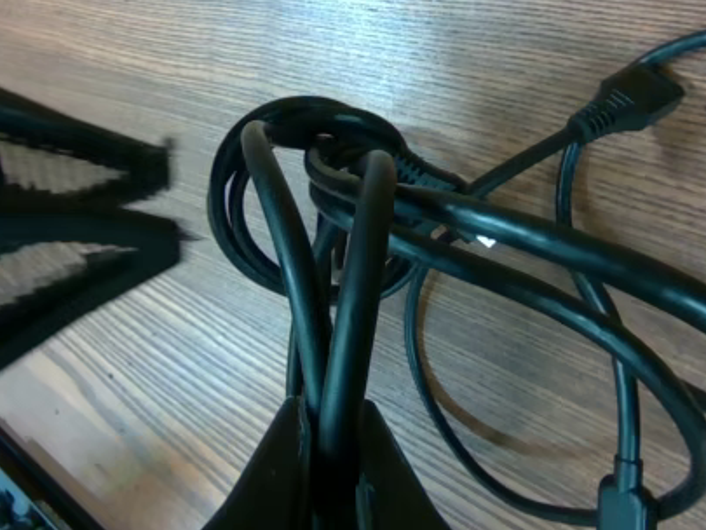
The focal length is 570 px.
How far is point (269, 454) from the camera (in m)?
0.072
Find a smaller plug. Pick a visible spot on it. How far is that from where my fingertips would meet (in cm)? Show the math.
Where the fingertips would meet: pixel (331, 426), depth ≈ 9.5 cm
Smaller plug: pixel (638, 96), depth ≈ 19.3 cm
Forward = object depth − fingertip depth = 19.3 − 9.5 = 9.8 cm
Right of the fingertips ≈ 10.6 cm
Down from the fingertips ≈ -7.7 cm
Straight-line distance = √(forward² + right² + down²) = √(9.8² + 10.6² + (-7.7)²) = 16.4 cm
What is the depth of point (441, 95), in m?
0.249
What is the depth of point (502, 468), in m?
0.250
